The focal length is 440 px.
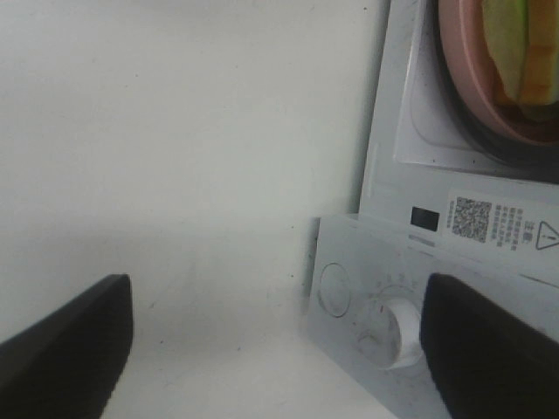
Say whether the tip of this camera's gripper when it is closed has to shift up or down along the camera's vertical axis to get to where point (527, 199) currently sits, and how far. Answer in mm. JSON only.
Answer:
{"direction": "up", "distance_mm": 28}

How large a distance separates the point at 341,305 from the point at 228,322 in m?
0.09

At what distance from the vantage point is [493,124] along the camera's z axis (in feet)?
1.01

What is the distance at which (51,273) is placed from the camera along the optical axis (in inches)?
10.22

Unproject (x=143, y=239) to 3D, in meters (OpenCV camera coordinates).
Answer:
(-0.088, 0.030, 0.282)

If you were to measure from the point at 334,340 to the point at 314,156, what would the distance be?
134 millimetres

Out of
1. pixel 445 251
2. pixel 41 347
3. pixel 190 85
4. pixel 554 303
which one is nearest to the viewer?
pixel 41 347

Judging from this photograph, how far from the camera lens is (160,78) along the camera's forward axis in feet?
0.90

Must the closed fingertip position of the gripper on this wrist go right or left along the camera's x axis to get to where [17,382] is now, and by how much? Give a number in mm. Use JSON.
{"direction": "left", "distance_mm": 41}

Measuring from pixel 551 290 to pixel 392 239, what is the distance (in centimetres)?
9.3

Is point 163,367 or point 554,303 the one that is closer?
point 554,303

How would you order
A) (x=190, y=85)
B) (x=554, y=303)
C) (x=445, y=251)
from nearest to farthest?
(x=554, y=303)
(x=445, y=251)
(x=190, y=85)

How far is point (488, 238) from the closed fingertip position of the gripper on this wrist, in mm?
131

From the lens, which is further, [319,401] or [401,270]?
[319,401]

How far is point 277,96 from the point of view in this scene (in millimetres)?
312

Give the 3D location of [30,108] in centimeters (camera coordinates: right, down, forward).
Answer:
(-13.8, -4.6, 24.3)

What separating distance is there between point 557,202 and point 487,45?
0.549 ft

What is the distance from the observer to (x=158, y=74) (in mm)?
272

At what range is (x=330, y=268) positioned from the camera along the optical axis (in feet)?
1.02

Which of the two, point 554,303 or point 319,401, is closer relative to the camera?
point 554,303

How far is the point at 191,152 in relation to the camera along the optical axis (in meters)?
0.29

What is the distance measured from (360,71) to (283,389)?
259mm

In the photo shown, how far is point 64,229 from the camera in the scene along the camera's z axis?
25.9 cm

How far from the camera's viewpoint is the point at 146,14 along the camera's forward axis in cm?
26.4

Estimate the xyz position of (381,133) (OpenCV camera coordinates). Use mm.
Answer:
(72, -42, 309)

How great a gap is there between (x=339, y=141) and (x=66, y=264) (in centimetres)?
20.7

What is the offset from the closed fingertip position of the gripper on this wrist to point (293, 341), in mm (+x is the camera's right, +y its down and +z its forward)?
(11, 88, 229)
